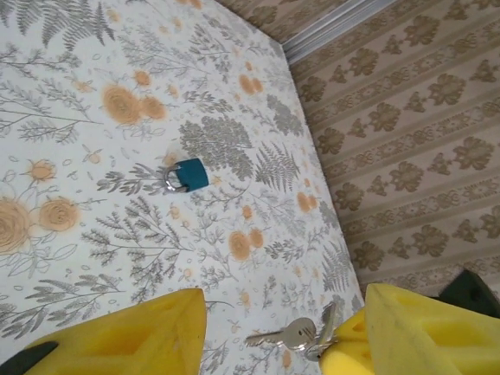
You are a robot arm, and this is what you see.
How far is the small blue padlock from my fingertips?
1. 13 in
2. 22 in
1

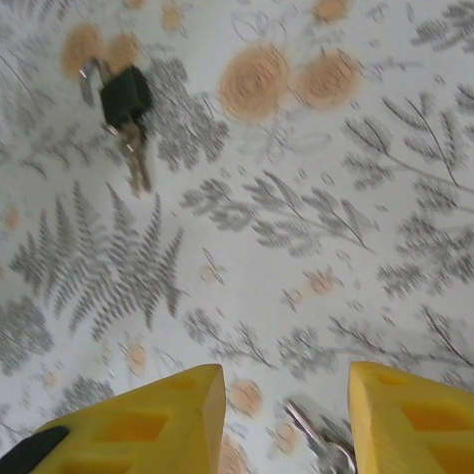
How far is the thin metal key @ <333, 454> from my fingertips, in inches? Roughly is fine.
4 in

